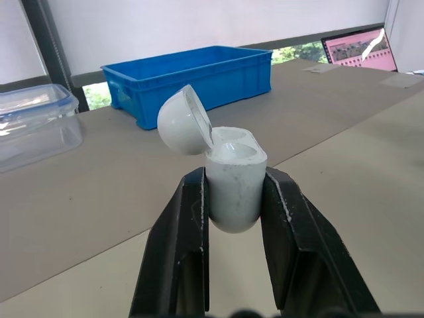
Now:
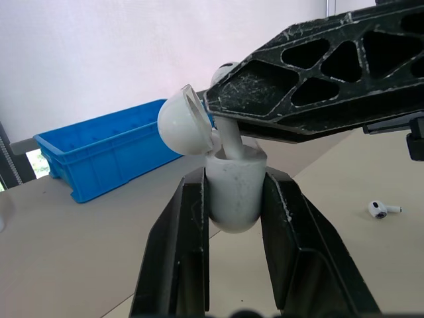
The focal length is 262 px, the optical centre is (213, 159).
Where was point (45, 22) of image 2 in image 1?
out of view
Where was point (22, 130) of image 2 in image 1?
[81, 64]
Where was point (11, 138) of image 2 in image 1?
[72, 70]
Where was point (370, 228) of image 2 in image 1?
out of view
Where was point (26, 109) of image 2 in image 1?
[88, 42]
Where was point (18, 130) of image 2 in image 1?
[78, 64]
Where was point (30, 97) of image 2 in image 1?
[93, 31]
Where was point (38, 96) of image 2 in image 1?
[100, 30]
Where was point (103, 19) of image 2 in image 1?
out of view
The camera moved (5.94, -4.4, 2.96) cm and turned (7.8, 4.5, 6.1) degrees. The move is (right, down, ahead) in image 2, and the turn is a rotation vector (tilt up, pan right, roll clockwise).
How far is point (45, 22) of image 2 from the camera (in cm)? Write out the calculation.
Same point in image 1: out of view, so can't triangulate
Depth ≈ 58.2 cm
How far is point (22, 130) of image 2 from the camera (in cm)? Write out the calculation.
Same point in image 1: (81, 64)
Lens distortion: too large to triangulate
Depth ≈ 58.5 cm
